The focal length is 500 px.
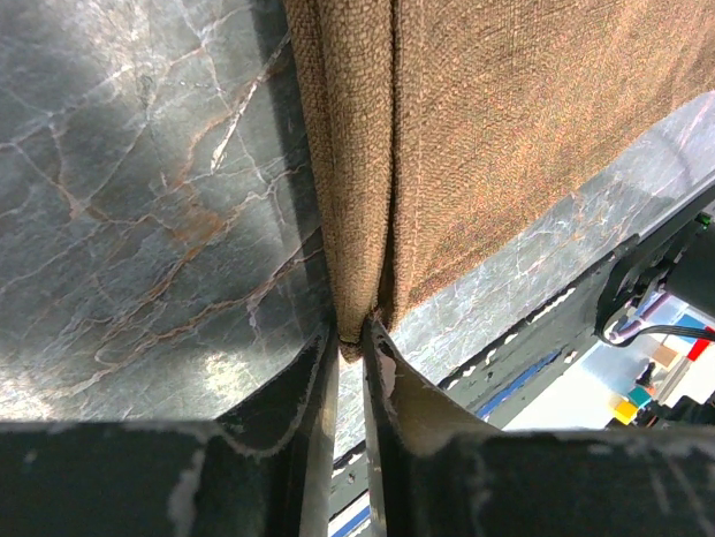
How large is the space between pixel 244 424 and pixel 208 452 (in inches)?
1.79

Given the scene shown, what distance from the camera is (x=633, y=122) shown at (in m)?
0.21

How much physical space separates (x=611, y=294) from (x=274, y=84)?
0.31 m

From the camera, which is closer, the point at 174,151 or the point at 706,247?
the point at 174,151

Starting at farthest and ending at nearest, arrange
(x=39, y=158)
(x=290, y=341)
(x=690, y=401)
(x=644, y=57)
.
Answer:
(x=690, y=401), (x=644, y=57), (x=290, y=341), (x=39, y=158)

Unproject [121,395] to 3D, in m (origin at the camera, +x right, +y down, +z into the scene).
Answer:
(-0.053, 0.029, 0.111)

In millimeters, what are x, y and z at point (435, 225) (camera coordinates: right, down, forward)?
(24, -13, 151)

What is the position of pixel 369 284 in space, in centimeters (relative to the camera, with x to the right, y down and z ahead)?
(0.3, 0.4, 13.2)

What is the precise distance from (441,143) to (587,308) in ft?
0.84

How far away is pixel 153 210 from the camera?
9.2 centimetres

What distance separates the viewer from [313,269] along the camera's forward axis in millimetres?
131

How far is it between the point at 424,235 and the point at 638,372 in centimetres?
72.3

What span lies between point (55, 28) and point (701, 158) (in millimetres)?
386

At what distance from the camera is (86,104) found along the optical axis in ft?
0.25

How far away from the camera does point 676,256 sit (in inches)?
14.36

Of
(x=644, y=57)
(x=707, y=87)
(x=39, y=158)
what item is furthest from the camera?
(x=707, y=87)

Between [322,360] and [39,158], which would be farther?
[322,360]

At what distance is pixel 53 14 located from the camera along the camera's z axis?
2.63 inches

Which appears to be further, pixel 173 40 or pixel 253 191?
pixel 253 191

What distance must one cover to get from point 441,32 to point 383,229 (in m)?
0.05

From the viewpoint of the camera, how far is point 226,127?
93mm

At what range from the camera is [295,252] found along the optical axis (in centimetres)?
12.3

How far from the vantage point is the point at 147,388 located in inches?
4.51
